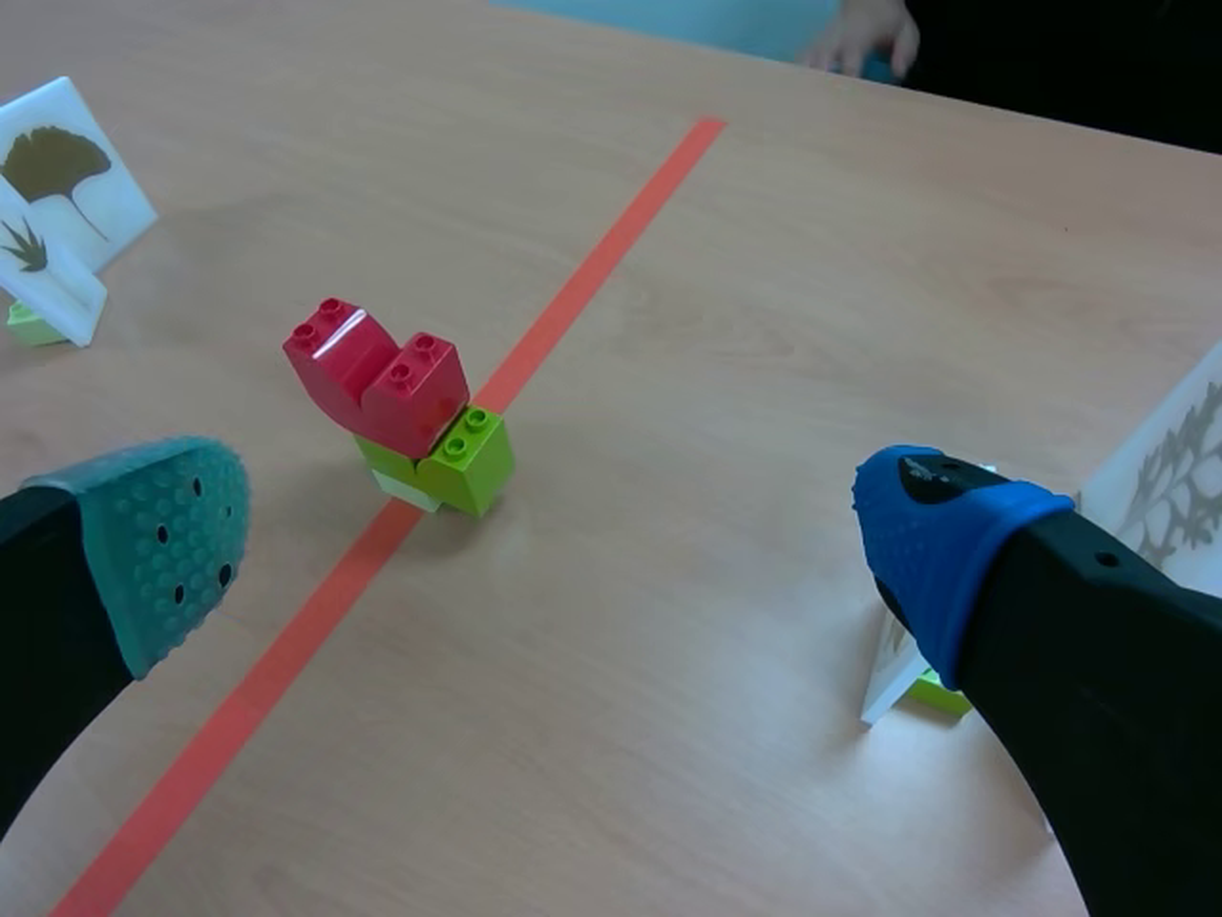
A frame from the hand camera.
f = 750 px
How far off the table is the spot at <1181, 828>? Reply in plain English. Measured up from the table, the spot at <1181, 828> is at 9.6 inches.
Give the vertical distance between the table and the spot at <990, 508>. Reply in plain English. Measured up from the table, the spot at <990, 508> is at 9.4 inches.
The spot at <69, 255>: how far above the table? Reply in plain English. The spot at <69, 255> is 1.1 inches above the table.
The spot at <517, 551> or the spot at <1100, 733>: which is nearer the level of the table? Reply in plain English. Of the spot at <517, 551> and the spot at <1100, 733>, the spot at <517, 551> is lower.
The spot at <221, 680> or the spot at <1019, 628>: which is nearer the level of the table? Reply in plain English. Of the spot at <221, 680> and the spot at <1019, 628>, the spot at <221, 680> is lower.
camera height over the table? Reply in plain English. The camera is 12.3 inches above the table.
